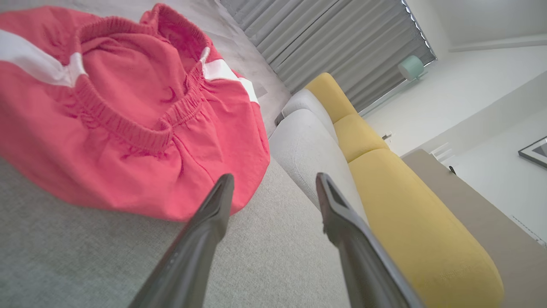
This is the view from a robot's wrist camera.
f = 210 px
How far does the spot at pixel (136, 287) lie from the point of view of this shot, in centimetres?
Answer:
13.2 centimetres
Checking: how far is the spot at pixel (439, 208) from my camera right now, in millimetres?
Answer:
894 millimetres
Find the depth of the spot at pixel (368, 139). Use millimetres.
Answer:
1784 millimetres
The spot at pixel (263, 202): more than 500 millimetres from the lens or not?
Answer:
No
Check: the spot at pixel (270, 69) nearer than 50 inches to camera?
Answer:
No
